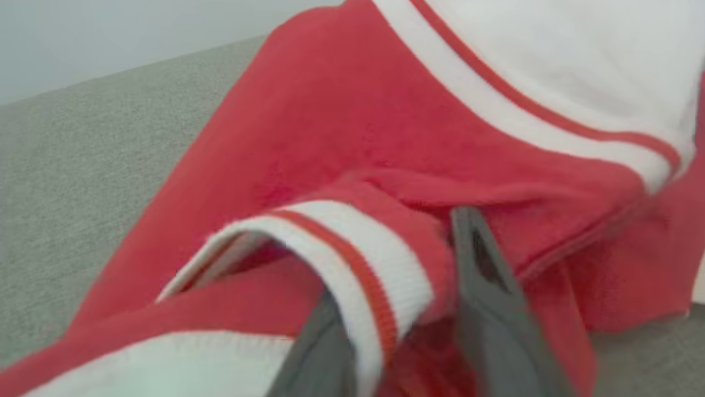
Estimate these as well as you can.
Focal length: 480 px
> Given the spot at column 37, row 82 and the spot at column 495, row 60, return the one closer to the camera.
the spot at column 495, row 60
> What is the depth value of the spot at column 634, row 52?
It's 13.7 cm away.
> Tell me which of the spot at column 48, row 5 and the spot at column 49, row 125 sits nearer to the lens.
It's the spot at column 49, row 125.
> Checking: how far is the spot at column 49, row 125 from the spot at column 495, row 60?
That's roughly 23.7 cm.
> Estimate, in the real 3D scene, the distance from the spot at column 485, row 19 to the spot at column 208, row 37.
Approximately 42.3 cm.
> How far into the scene is the spot at column 208, row 37, counting from the camera?
51.3 cm.
> Distance of the spot at column 485, row 19 from the lens?
That's 15.1 cm.
